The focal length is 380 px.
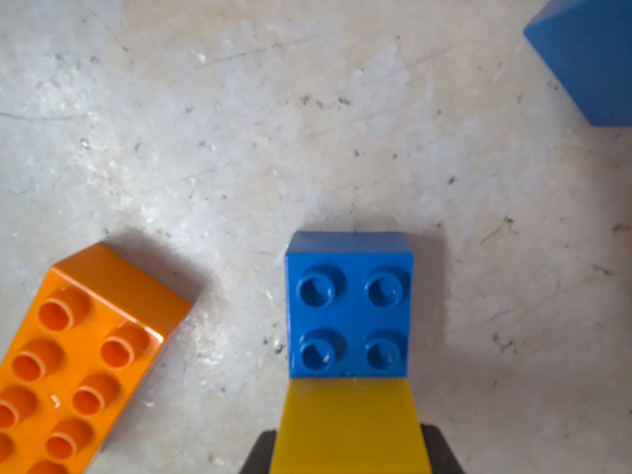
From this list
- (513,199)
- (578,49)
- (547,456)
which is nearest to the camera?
(578,49)

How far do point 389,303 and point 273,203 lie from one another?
0.04 metres

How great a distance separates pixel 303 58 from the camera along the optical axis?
0.310 feet

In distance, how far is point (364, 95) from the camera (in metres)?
0.10

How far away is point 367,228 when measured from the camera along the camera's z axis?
0.10m

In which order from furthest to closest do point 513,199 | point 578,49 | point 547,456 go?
point 547,456, point 513,199, point 578,49

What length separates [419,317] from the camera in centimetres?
11.0

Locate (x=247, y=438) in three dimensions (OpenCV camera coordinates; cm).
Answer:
(-2.1, 6.0, 12.4)

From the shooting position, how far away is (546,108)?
9.4 cm

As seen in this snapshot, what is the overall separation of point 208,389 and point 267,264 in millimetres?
43

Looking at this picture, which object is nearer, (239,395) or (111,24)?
(111,24)

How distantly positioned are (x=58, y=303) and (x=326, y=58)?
0.269ft

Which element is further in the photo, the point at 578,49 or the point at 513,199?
the point at 513,199

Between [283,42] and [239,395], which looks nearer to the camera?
[283,42]

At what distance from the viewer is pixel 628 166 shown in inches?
3.76

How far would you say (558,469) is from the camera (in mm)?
121

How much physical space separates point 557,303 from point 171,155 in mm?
114

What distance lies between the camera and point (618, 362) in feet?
0.36

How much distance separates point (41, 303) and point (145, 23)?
0.214 feet

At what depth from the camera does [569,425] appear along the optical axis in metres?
0.12

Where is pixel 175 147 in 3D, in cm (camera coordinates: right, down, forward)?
(-3.5, -2.1, 10.2)

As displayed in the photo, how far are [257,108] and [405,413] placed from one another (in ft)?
0.25

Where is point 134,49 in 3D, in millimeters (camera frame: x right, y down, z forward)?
(-43, -42, 97)
